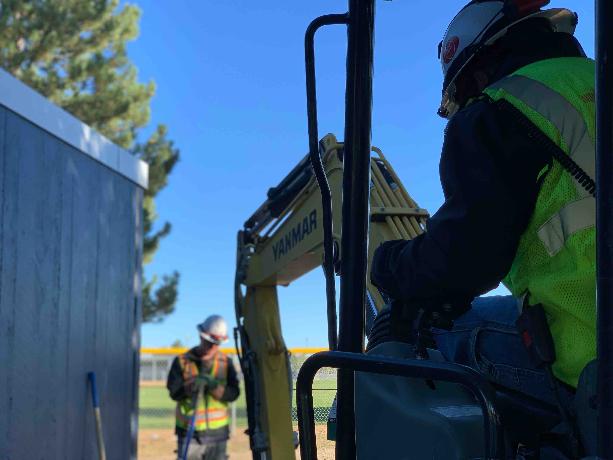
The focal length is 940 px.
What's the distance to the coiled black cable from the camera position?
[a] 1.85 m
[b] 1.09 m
[a]
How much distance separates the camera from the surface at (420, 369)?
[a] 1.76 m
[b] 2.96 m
[a]
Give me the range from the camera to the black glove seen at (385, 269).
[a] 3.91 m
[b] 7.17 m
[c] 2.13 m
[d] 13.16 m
[c]
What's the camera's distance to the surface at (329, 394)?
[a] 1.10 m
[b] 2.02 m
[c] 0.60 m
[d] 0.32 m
[b]
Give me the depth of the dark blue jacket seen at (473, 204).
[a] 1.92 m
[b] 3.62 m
[a]
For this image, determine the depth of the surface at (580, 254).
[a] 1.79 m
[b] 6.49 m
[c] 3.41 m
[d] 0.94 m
[a]
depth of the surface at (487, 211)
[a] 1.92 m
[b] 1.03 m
[a]
